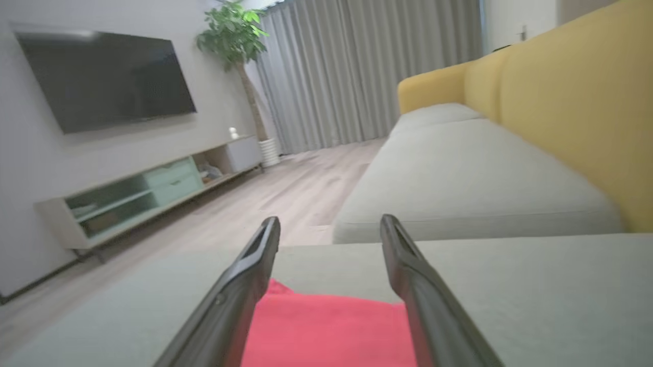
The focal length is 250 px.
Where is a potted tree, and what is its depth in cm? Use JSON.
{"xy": [232, 35], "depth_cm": 269.2}
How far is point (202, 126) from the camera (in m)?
2.66
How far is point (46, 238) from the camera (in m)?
1.51
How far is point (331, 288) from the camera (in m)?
0.31
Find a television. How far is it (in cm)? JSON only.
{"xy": [107, 77], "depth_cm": 182.5}
